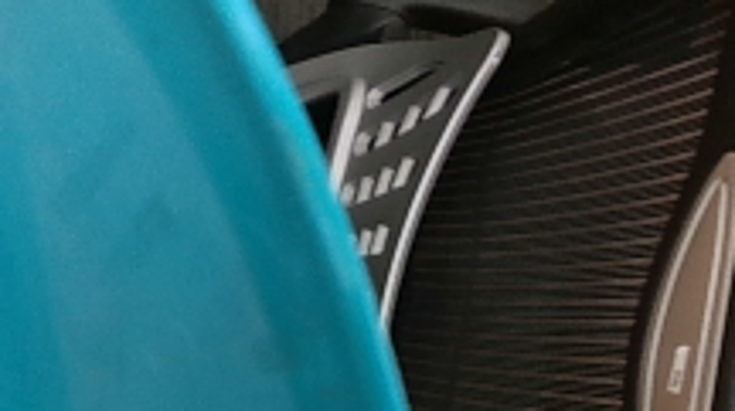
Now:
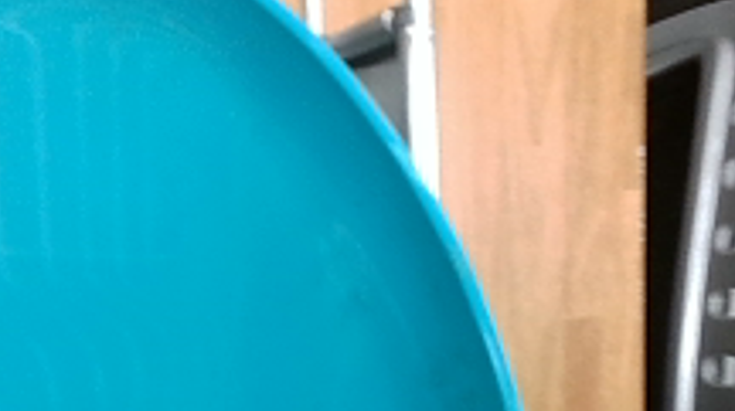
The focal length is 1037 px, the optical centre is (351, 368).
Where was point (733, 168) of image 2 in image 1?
[351, 190]
